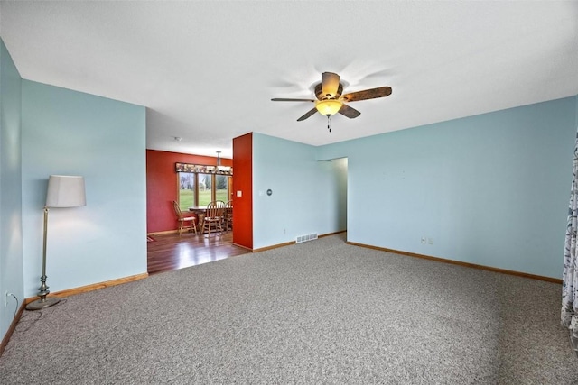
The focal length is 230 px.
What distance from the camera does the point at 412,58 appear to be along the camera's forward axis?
2.10m

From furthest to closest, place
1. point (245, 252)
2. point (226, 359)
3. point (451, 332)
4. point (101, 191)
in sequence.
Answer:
point (245, 252), point (101, 191), point (451, 332), point (226, 359)

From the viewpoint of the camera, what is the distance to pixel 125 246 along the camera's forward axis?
3.13 meters

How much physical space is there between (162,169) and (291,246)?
4695mm

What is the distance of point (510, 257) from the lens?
341cm

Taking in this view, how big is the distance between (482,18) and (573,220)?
2026 mm

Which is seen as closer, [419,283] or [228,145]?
[419,283]

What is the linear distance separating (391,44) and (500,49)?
98cm

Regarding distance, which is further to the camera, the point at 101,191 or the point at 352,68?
the point at 101,191

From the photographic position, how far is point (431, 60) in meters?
2.15

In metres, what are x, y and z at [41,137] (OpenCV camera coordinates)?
(-2.82, -0.63, 2.59)

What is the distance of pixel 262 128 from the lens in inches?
176

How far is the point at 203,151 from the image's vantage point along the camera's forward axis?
23.6ft

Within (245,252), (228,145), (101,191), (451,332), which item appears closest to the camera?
(451,332)

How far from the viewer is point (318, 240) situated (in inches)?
227

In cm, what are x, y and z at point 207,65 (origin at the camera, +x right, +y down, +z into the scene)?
(-80, -125, 223)

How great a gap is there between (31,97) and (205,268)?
2.99 meters

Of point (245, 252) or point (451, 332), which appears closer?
point (451, 332)

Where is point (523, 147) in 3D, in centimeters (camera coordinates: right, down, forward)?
(340, -66, 330)

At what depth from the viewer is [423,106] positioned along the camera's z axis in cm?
331

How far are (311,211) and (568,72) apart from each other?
4.57 meters

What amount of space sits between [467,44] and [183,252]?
5.27 m

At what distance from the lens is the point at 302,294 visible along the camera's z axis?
2734mm
